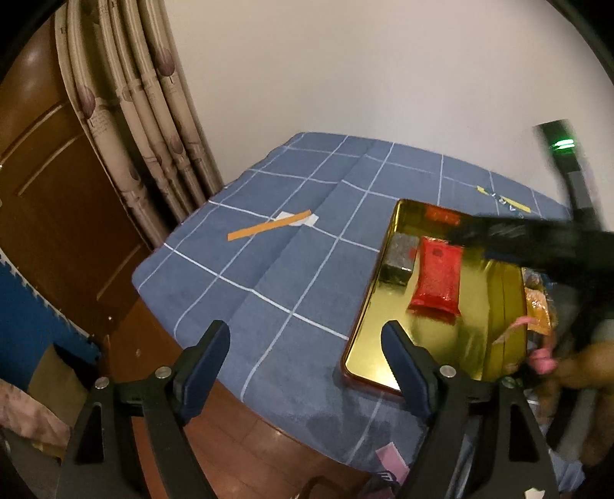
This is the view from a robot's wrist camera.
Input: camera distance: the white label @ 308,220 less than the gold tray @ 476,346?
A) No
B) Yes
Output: A) No
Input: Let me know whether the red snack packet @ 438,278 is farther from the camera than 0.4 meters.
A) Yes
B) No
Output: B) No
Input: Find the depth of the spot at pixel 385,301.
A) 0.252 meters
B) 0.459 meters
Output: A) 0.252 meters
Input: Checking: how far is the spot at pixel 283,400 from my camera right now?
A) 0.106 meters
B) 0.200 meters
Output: B) 0.200 meters
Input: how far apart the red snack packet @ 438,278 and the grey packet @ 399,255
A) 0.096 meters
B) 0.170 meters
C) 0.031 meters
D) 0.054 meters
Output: D) 0.054 meters
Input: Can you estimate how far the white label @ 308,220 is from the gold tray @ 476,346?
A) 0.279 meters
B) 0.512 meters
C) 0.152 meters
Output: A) 0.279 meters
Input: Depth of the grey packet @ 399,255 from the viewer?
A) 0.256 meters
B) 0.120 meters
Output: A) 0.256 meters
